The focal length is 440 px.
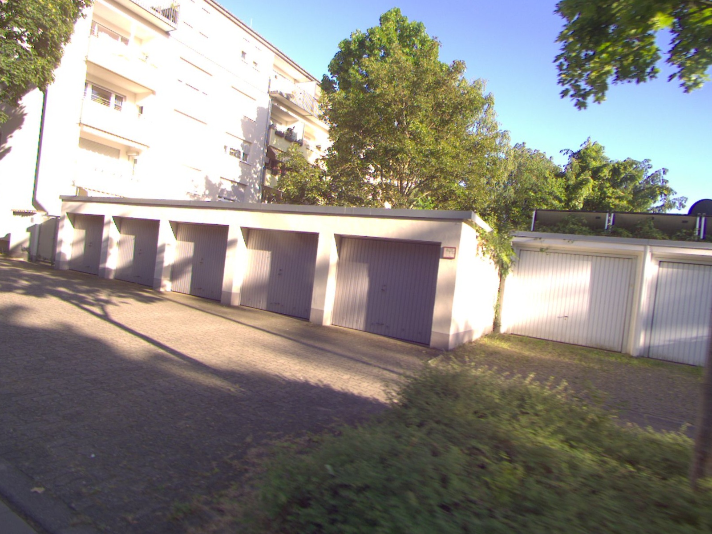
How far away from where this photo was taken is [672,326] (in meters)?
9.29

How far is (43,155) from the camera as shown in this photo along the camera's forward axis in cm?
2091

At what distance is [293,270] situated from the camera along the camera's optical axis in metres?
10.3

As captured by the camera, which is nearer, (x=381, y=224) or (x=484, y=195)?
(x=381, y=224)

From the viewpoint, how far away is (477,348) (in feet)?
27.3

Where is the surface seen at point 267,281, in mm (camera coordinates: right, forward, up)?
(-2144, 10752, -350)

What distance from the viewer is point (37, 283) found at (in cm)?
1148

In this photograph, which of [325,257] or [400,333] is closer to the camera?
[400,333]

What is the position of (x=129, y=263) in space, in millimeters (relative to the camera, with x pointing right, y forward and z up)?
(-7035, 13916, 100)

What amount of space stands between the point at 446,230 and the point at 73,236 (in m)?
13.9

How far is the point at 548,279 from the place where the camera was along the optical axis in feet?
35.0

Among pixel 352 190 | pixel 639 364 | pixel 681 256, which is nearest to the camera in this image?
pixel 639 364

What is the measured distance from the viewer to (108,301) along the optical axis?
32.0ft

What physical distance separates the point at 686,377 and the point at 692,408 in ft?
8.35

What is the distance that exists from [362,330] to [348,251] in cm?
170

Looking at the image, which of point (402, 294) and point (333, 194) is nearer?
point (402, 294)

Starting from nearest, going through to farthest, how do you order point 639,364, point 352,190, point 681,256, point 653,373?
point 653,373 < point 639,364 < point 681,256 < point 352,190

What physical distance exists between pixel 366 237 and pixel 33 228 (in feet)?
52.7

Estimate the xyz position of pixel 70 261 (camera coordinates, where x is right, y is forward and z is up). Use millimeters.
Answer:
(-10002, 15776, 181)

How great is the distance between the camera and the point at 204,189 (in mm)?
26788

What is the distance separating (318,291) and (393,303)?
170 centimetres

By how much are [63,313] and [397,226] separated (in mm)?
6192

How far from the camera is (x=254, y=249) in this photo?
1109cm
